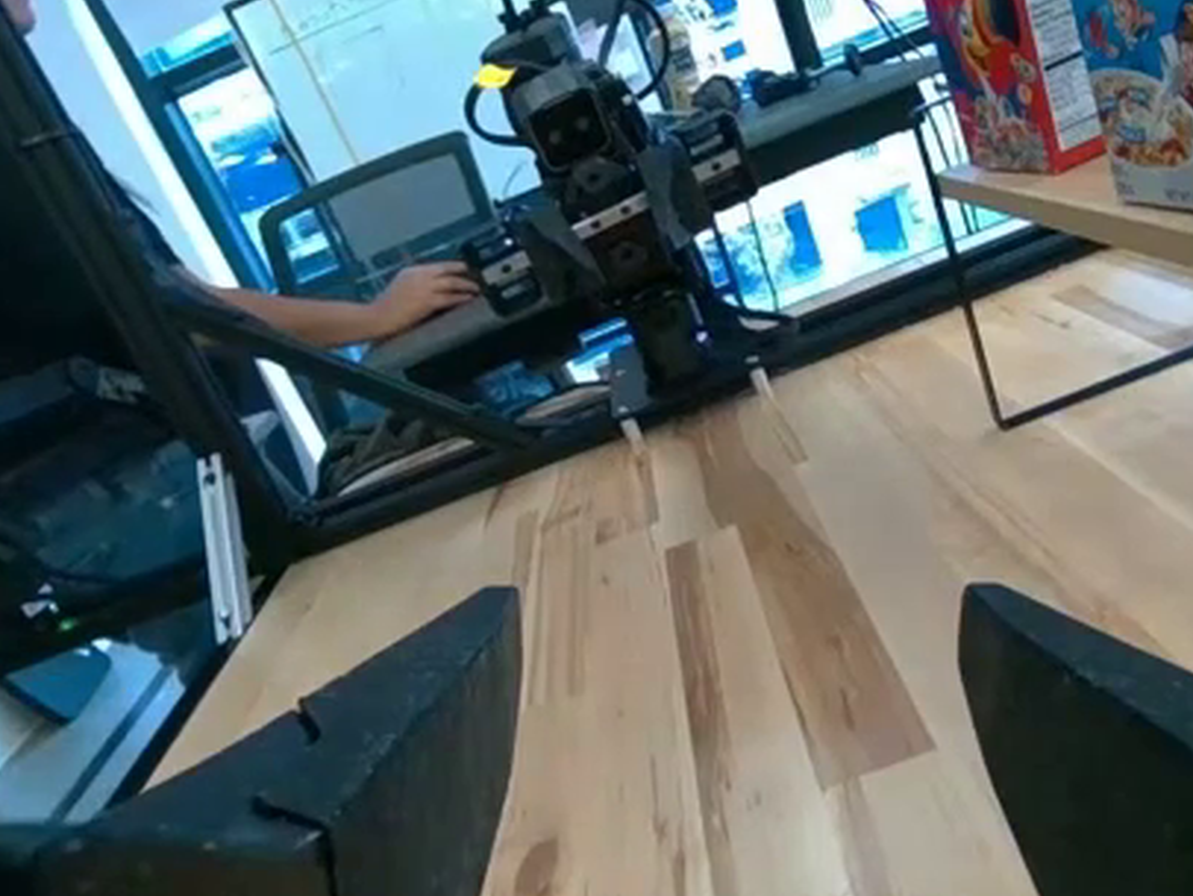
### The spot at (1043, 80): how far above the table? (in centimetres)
18.3 centimeters

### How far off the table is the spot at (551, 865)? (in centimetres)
0.0 centimeters

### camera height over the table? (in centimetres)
24.2 centimeters

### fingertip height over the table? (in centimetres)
18.4 centimeters

